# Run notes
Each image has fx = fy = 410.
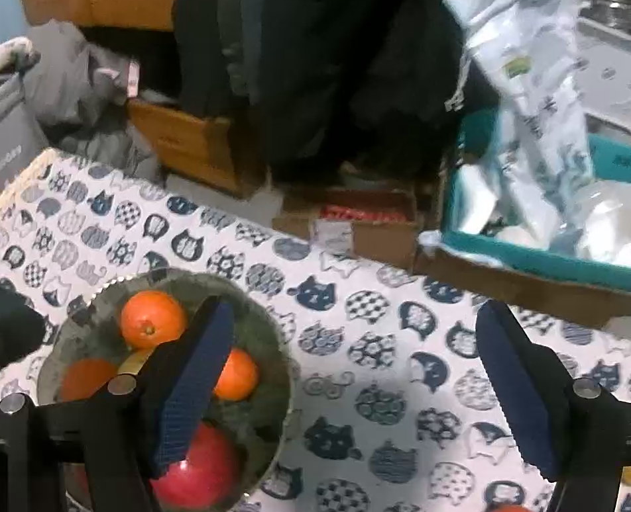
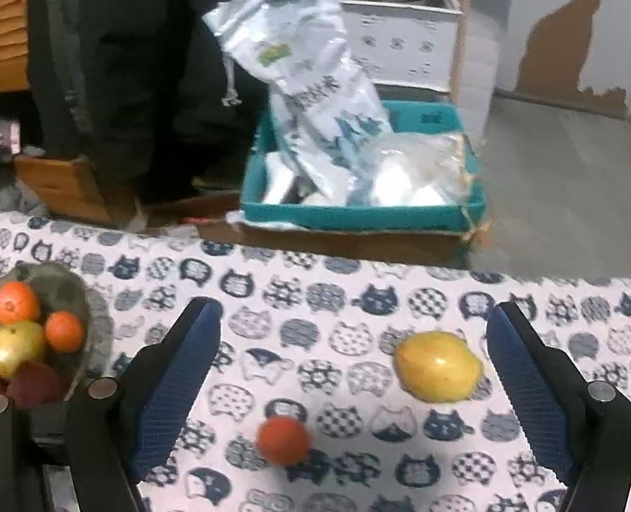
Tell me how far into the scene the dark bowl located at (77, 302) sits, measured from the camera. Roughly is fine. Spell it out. Forty-three centimetres.
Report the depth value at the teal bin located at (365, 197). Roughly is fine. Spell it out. Fifty-eight centimetres.
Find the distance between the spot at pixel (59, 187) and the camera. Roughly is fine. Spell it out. Ninety-one centimetres.
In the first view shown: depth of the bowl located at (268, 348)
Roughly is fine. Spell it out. Thirty-four centimetres.
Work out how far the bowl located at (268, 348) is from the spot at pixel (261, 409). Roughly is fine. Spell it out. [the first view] Five centimetres.
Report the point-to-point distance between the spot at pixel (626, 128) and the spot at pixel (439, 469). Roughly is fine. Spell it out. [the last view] One hundred seventy-four centimetres.
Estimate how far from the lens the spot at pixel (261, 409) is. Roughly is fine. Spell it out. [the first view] Thirty-three centimetres.
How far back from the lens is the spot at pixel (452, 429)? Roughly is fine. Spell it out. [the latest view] Thirty-four centimetres.
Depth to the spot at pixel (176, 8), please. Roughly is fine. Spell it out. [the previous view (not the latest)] Fifty-four centimetres.
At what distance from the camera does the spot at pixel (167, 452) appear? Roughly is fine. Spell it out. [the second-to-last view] Seven centimetres.
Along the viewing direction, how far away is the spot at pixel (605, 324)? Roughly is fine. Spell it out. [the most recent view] Thirty-seven centimetres.
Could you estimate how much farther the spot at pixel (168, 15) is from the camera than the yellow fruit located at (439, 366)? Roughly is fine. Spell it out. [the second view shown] Eighteen centimetres.
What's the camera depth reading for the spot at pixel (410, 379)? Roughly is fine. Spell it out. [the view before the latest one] Thirty-three centimetres.
